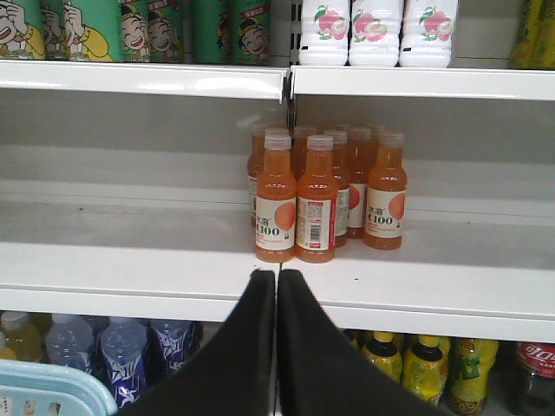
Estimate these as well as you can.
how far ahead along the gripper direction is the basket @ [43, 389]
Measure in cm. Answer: 14.1
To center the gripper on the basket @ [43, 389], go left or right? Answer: left
